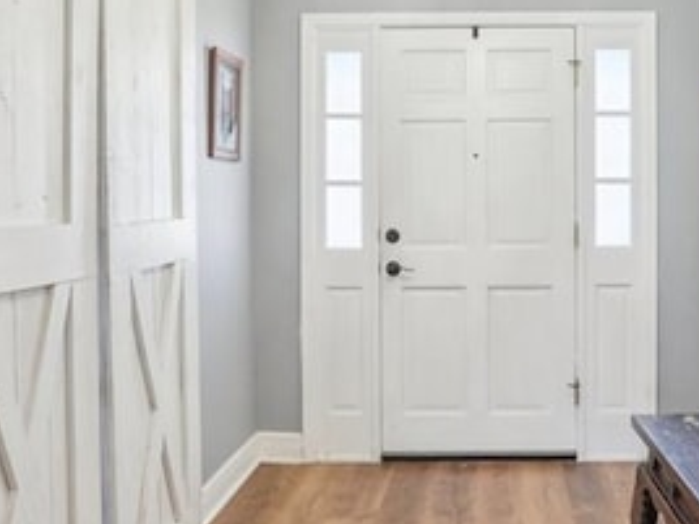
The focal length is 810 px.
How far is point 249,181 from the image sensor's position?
389 centimetres

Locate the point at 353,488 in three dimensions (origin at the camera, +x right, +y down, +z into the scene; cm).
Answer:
(4, 97, 361)

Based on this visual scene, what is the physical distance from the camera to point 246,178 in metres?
3.85

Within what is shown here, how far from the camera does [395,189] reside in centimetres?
383

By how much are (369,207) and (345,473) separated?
1227 millimetres

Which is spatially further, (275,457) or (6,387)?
(275,457)

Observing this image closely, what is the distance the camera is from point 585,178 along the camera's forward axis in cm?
367

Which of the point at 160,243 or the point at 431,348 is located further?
the point at 431,348

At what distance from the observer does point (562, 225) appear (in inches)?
146

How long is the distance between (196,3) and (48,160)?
135 cm

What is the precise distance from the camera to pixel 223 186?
3.51 m

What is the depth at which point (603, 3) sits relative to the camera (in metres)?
3.61

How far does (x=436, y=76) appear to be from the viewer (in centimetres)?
376

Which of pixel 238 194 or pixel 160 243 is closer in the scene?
pixel 160 243

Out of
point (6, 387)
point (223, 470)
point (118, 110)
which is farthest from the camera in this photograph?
point (223, 470)

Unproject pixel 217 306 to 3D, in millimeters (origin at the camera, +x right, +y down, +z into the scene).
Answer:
(-516, 173, 3467)

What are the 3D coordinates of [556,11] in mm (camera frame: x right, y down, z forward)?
(978, -1184, 3637)

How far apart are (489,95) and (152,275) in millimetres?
1853

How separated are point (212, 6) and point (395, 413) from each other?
78.9 inches

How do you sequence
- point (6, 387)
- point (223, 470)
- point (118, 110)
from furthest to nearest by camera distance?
point (223, 470), point (118, 110), point (6, 387)

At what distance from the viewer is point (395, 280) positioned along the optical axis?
3878 mm

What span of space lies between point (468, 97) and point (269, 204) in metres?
1.07

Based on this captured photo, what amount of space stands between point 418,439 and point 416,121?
152 centimetres
